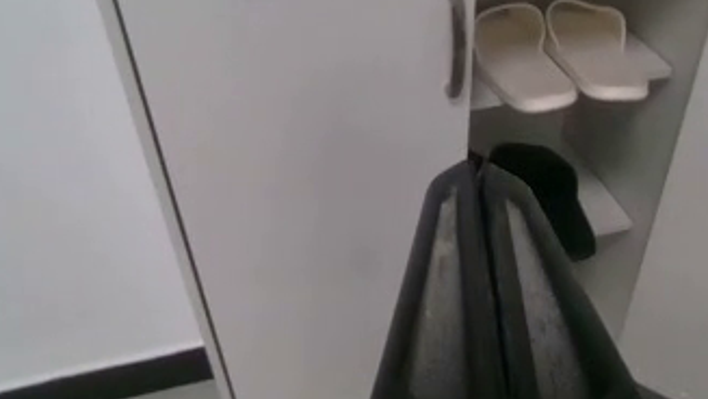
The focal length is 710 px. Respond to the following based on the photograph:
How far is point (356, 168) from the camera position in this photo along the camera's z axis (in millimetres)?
532

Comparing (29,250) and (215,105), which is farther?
(29,250)

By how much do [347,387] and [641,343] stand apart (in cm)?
34.1

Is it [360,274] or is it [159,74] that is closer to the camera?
[159,74]

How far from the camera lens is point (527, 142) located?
2.900ft

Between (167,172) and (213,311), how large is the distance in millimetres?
141

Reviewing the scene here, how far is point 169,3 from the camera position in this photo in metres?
0.422

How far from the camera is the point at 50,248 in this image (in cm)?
84.1

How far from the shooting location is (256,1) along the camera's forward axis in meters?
0.434

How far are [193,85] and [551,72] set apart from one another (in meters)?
0.316

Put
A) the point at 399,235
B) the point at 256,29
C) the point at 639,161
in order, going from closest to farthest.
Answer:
the point at 256,29, the point at 399,235, the point at 639,161

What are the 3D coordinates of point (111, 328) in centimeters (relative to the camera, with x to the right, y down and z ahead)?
(-31.0, 16.7, 93.8)

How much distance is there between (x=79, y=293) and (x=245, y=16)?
0.571 meters

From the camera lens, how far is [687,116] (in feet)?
1.951

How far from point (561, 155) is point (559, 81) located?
0.957 feet

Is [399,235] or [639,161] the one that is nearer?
[399,235]

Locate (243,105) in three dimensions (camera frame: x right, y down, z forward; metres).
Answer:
(-0.071, -0.061, 0.475)

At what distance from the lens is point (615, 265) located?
81.3 cm

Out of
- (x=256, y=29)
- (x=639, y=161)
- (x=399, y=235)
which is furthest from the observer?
(x=639, y=161)

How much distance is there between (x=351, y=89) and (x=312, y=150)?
0.054m

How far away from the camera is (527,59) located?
62.8 cm

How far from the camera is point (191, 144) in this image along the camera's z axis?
1.583 feet

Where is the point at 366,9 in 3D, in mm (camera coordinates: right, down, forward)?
(9, -120, 456)
